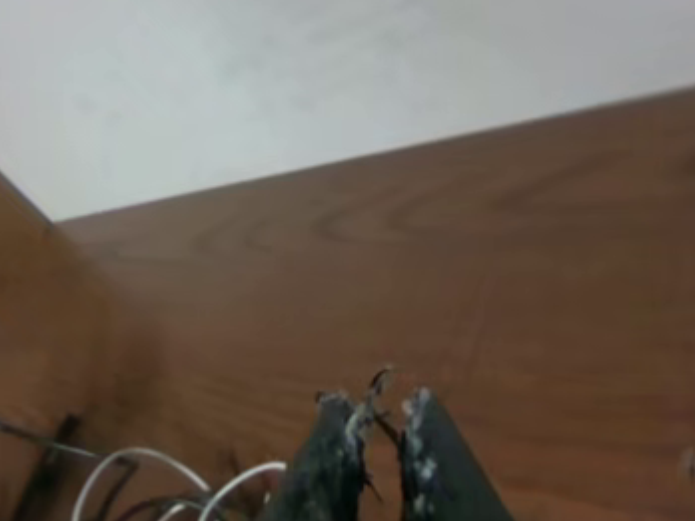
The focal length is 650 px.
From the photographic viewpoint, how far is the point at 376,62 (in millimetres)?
588

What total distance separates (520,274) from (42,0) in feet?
2.04

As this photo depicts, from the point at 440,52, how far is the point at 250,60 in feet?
0.69

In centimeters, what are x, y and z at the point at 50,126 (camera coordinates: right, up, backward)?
(-42.2, 19.1, -92.3)

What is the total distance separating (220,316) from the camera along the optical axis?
2.009 ft

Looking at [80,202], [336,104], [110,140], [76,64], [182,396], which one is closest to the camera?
[182,396]

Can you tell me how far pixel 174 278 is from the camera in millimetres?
727

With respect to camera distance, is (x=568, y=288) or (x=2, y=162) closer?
(x=568, y=288)

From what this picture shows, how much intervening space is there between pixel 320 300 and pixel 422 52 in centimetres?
23.3

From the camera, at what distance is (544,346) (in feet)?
1.26

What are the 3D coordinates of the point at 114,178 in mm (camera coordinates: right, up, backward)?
(-340, 120, -952)

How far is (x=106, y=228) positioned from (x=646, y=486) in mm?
846

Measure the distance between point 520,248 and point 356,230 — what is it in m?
0.18

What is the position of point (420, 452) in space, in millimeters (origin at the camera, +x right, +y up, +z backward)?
(9, -23, -78)

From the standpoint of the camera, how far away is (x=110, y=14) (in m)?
0.69

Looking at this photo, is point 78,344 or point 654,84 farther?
point 78,344

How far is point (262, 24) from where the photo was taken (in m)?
0.61

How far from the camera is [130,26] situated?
2.278 feet

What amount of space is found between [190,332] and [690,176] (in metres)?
0.44

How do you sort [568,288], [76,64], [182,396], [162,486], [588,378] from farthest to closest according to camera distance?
[76,64] → [182,396] → [162,486] → [568,288] → [588,378]

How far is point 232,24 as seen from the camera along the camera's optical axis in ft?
2.06

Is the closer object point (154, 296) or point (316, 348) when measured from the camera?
point (316, 348)

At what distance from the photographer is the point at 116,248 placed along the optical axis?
0.89m
